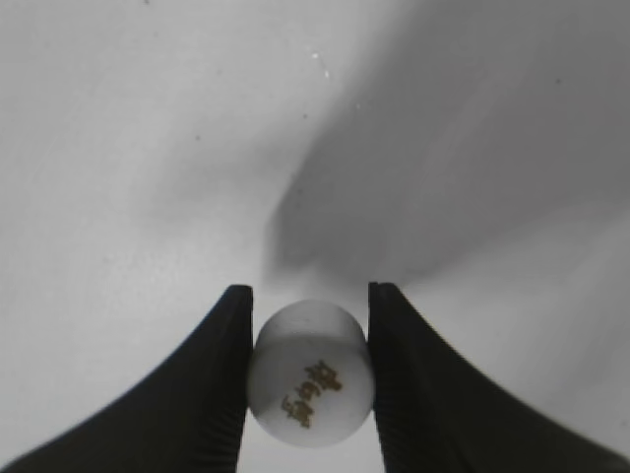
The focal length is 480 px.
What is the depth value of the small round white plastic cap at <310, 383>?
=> Somewhere near 10.4 centimeters.
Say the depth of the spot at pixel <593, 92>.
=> It's about 10.8 centimeters away.
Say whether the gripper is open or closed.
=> Partly open, around a round object
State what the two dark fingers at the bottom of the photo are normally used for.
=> Gripping and holding objects
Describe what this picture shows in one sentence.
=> A small round white object with brown markings sits between two dark gripper fingers, above a pale, speckled surface with a broad shadow across it.
